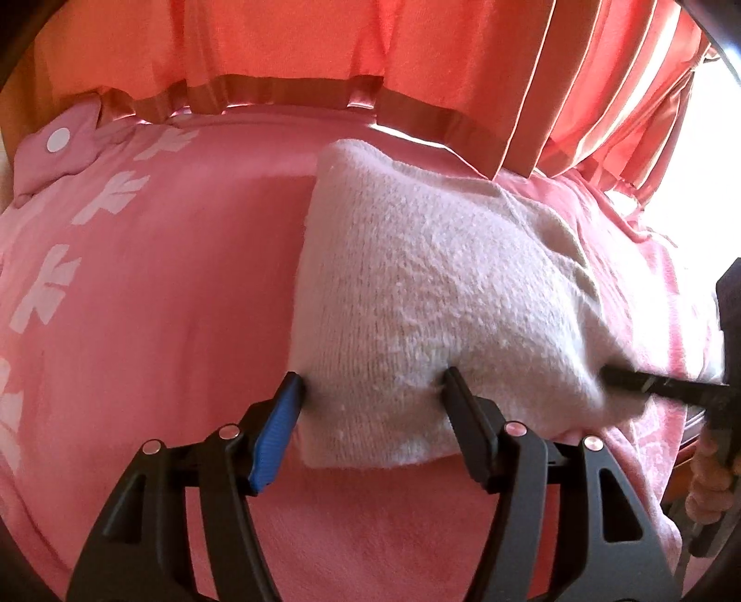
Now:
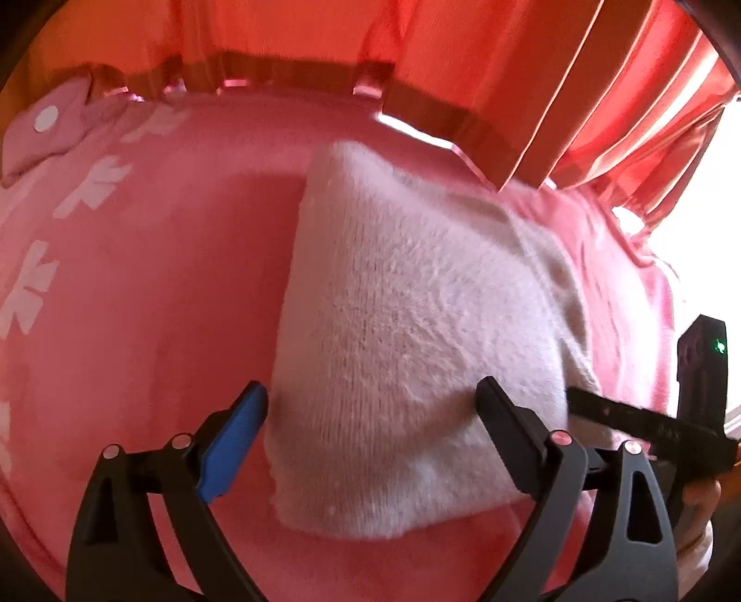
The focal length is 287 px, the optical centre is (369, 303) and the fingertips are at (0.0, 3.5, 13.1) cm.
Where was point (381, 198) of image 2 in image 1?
[382, 183]
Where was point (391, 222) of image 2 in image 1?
[393, 203]
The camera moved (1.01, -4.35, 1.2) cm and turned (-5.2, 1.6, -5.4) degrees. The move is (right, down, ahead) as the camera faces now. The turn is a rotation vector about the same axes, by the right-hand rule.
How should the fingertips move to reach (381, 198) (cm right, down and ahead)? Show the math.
Same point in image 1: (382, 183)
Lens distortion: too large to triangulate
Depth by eye ≈ 16.5 cm
Right of the camera ≈ 0.7 cm
Down from the camera ≈ -6.3 cm
From the fingertips = (right, down, depth) - fingertips = (0.7, -6.3, 16.5) - (0.0, 3.5, 13.1) = (0.7, -9.8, 3.4) cm
Between the fingers? no
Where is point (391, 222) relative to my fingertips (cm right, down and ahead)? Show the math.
Same point in image 1: (393, 203)
Lens distortion: too large to triangulate
Depth by eye ≈ 15.5 cm
Right of the camera = (x - centre x) × depth / focal length = (391 - 369) × 15.5 / 287 = 1.2 cm
Down from the camera = (y - centre y) × depth / focal length = (222 - 303) × 15.5 / 287 = -4.4 cm
From the fingertips = (right, down, depth) - fingertips = (1.2, -4.4, 15.5) - (0.0, 3.5, 13.1) = (1.2, -7.9, 2.4) cm
Between the fingers? no
